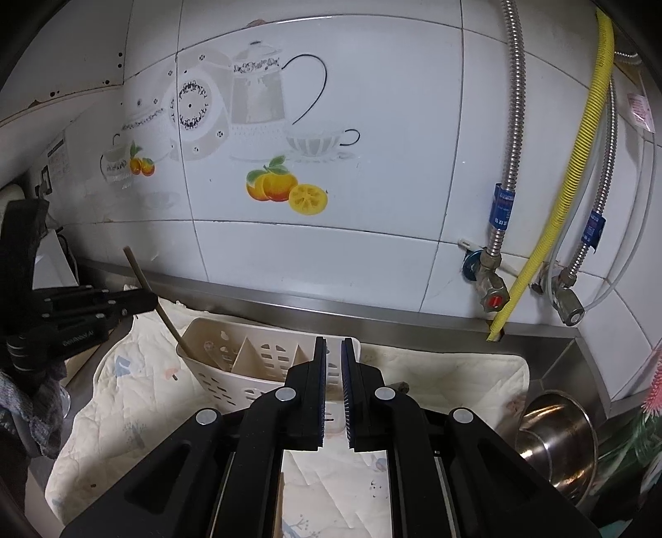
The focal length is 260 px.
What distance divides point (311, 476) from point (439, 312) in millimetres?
280

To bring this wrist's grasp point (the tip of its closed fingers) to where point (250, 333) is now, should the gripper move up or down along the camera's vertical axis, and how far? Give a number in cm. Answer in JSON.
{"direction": "down", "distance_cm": 2.2}

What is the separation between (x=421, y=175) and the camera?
0.236m

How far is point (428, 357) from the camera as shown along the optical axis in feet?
1.115

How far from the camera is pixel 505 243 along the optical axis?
25.3 cm

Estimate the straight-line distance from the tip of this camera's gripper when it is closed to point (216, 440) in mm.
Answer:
81

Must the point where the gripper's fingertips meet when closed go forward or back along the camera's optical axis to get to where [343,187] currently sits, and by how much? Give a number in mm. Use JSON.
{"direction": "forward", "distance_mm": 134}

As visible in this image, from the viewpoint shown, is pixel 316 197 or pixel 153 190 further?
pixel 153 190

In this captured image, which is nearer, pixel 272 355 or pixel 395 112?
pixel 395 112

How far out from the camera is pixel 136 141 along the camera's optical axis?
25.7 centimetres

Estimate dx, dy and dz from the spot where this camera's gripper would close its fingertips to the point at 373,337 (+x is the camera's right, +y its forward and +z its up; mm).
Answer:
(60, 218, -42)

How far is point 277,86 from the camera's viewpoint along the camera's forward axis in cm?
20.5

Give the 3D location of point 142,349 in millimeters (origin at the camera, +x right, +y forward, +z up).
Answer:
(-359, 379, -129)

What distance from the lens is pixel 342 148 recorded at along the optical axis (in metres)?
0.237

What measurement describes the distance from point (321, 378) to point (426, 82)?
262 millimetres

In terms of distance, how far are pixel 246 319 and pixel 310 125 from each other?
0.286m

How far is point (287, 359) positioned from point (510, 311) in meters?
0.307

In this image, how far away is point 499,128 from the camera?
18.2 centimetres

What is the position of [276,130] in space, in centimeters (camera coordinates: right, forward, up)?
(-5.7, 23.5, 16.3)

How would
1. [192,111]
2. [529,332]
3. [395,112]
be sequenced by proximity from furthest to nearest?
[529,332] > [192,111] > [395,112]

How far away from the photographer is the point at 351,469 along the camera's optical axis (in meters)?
0.260

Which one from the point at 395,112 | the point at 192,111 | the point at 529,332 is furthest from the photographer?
the point at 529,332

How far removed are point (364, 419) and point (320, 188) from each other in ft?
0.808

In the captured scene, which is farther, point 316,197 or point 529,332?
point 529,332

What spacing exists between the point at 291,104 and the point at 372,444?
282 mm

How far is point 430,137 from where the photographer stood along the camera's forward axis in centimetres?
21.0

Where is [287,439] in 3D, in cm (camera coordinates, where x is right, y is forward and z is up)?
(-1.2, 6.3, -4.6)
